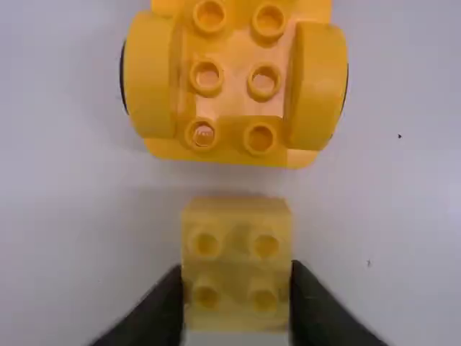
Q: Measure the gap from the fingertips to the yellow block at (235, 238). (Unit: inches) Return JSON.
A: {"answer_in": 0.9}
